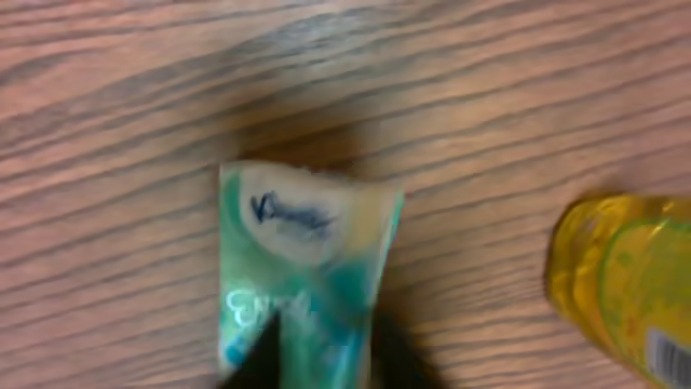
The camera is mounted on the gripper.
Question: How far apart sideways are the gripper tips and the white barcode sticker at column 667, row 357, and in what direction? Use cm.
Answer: Right by 8.8 cm.

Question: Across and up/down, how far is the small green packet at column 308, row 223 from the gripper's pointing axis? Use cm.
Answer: Left by 0.8 cm / up by 2.8 cm.

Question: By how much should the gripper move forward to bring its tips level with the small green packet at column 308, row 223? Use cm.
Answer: 0.5 cm.

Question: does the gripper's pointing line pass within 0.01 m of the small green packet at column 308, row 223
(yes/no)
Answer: No.

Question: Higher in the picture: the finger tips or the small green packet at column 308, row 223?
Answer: The small green packet at column 308, row 223.

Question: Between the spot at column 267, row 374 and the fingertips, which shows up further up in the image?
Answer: The fingertips.

